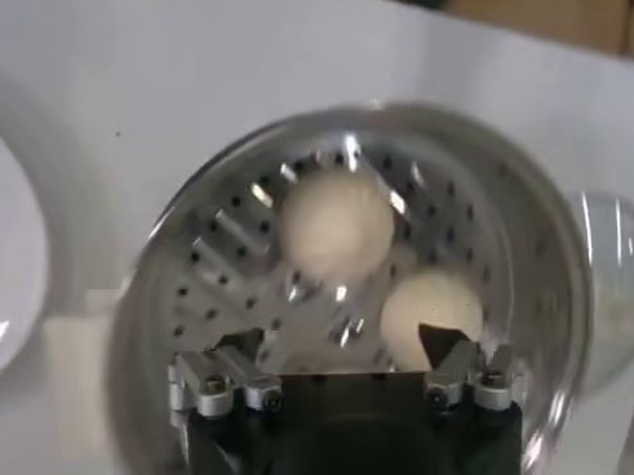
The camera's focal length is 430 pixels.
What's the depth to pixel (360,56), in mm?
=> 419 millimetres
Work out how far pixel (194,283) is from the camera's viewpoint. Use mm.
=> 284 millimetres
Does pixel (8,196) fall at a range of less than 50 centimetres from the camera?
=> yes
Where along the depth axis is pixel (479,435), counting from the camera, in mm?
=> 130 millimetres
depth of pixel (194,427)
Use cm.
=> 14.4 centimetres
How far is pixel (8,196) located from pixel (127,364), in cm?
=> 21.8 centimetres
